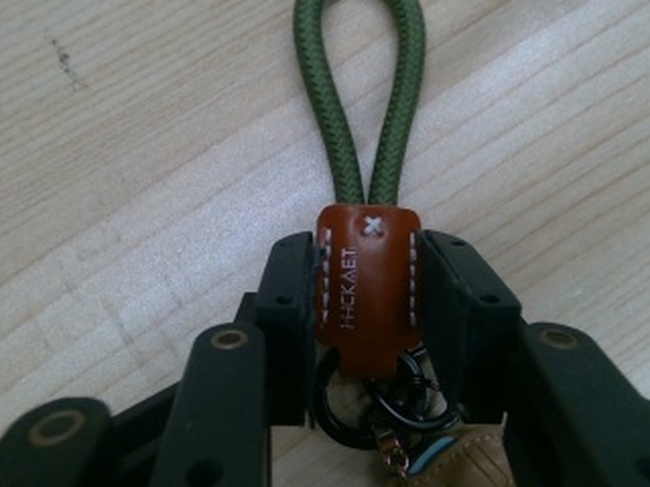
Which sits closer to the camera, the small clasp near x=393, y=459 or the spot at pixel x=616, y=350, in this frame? The small clasp near x=393, y=459.
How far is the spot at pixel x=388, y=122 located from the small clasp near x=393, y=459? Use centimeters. 7.6 cm.
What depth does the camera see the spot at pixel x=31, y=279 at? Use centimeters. 11.2 cm.
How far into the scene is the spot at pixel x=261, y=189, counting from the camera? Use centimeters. 11.3 cm.
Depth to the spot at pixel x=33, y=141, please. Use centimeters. 11.3 cm.
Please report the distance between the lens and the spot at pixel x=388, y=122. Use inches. 4.3 in.
